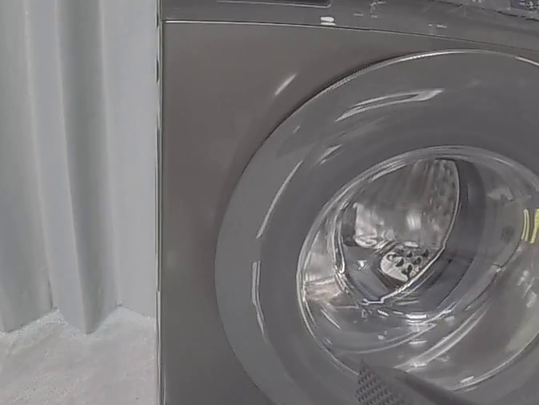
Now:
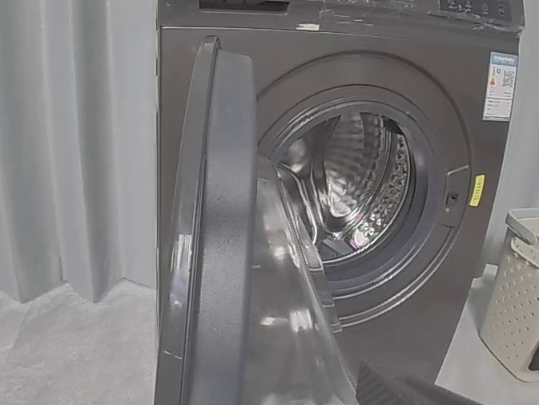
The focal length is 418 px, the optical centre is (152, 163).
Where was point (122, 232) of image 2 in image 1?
[119, 256]
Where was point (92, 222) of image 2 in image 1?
[84, 246]
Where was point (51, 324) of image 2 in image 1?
[39, 359]
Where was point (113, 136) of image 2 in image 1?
[107, 149]
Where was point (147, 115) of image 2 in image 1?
[147, 125]
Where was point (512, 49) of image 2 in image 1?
out of view
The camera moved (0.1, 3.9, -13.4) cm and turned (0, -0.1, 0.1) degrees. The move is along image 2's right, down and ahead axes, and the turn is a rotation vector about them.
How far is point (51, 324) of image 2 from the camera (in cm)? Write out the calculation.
Same point in image 1: (39, 359)
Lens distortion: too large to triangulate
Depth by eye ~ 104.8 cm
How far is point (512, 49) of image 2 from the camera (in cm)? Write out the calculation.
Same point in image 1: out of view, so can't triangulate
Depth by eye ~ 53.4 cm
